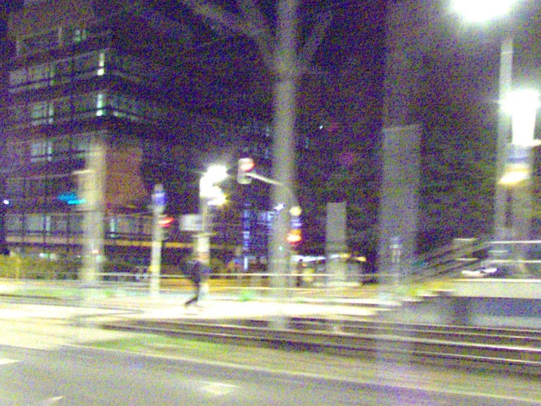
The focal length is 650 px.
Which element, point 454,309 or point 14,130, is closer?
point 454,309

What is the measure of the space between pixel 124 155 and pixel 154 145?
5.35m

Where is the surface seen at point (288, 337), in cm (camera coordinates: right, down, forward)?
(34, 253, 1272)

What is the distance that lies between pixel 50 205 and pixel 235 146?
81.4ft

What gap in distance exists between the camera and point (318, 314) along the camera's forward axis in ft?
57.6

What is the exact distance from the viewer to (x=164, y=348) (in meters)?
9.77

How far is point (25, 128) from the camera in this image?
218ft

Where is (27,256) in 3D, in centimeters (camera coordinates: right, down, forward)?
(-2656, 557, 6798)

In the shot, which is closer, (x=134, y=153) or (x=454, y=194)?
(x=454, y=194)

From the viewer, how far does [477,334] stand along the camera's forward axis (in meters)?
12.8

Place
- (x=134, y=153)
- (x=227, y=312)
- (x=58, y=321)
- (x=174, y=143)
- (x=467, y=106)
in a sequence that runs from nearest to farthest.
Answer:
(x=58, y=321) → (x=227, y=312) → (x=467, y=106) → (x=134, y=153) → (x=174, y=143)

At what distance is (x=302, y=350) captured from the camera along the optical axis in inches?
418

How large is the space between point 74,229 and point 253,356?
56375 millimetres

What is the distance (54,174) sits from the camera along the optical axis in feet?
211

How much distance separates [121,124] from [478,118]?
115ft

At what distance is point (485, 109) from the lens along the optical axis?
120 feet

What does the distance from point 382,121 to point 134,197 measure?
2502cm

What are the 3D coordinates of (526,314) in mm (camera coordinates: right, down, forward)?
(5534, 2411, 15155)

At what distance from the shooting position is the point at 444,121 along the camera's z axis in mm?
38059

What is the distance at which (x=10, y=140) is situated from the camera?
68.6 meters

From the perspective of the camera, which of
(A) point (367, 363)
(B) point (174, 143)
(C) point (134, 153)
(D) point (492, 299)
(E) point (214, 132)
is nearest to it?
(A) point (367, 363)

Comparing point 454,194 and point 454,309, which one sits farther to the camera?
point 454,194

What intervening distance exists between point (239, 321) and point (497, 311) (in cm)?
585
